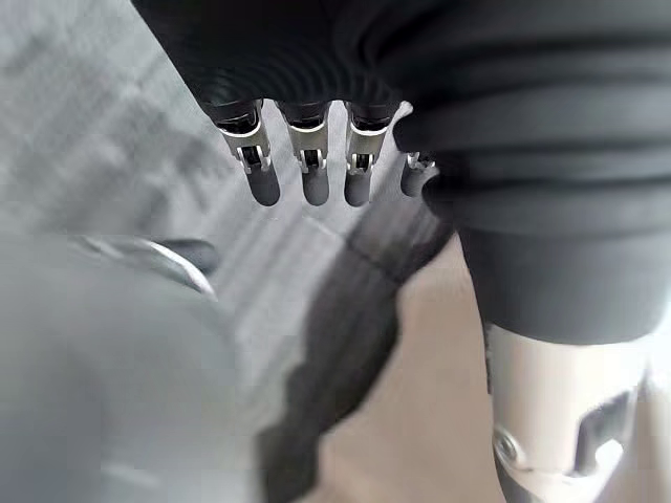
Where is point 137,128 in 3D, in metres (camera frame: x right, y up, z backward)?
(-0.327, 0.211, -0.504)

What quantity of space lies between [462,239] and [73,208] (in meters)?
0.612

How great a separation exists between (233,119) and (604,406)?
137mm

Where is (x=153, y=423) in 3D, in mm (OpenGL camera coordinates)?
(-95, -81, -158)

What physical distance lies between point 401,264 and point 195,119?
0.454 metres

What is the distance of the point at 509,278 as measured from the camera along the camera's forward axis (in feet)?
0.200

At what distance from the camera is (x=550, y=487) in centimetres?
6.9

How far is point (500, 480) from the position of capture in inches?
3.16

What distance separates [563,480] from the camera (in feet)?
0.223

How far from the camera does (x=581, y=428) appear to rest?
0.063 m

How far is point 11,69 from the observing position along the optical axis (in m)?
0.451

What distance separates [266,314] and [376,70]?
556mm

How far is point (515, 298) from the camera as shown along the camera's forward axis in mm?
62

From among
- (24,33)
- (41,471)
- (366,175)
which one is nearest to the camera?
(41,471)

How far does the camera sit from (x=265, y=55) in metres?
0.074

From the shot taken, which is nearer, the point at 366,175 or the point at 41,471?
the point at 41,471

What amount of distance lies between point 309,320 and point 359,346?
0.386 feet

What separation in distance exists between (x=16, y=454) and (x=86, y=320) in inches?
2.54

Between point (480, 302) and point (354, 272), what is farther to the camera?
point (354, 272)

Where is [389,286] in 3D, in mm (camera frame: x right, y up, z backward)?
(93, -52, -652)

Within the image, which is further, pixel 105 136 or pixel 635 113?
pixel 105 136

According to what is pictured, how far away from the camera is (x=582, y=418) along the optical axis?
6.3cm

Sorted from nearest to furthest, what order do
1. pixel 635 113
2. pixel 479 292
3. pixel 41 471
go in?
pixel 635 113, pixel 479 292, pixel 41 471
